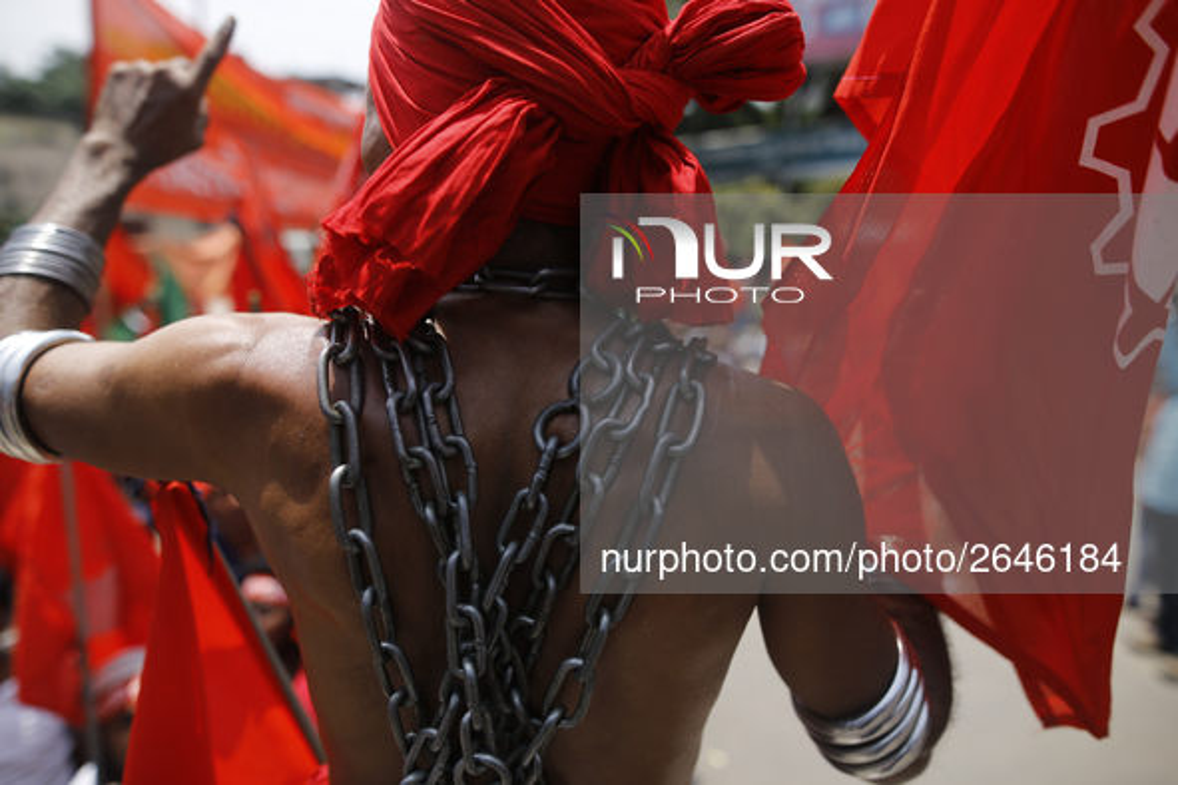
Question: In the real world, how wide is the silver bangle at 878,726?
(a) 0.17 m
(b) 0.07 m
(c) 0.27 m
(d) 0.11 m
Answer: b

